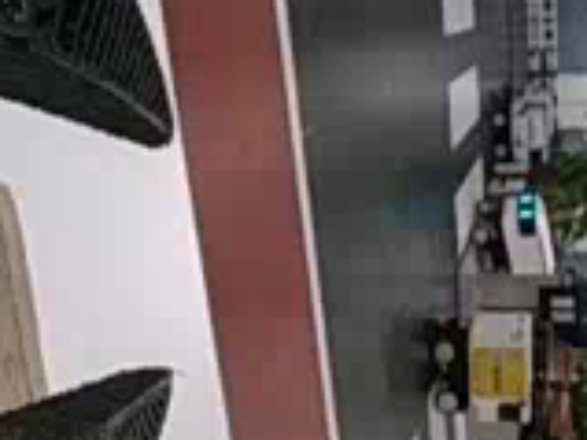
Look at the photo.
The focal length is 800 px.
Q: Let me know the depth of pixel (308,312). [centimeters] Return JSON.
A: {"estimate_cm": 337}
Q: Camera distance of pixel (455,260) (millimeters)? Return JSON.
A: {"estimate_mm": 6700}
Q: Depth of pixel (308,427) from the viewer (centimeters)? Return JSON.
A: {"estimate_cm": 331}
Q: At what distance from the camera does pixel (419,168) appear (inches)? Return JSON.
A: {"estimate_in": 214}
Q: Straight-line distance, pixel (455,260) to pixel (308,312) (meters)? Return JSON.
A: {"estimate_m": 3.58}
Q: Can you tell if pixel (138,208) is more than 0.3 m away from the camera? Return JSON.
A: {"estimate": true}
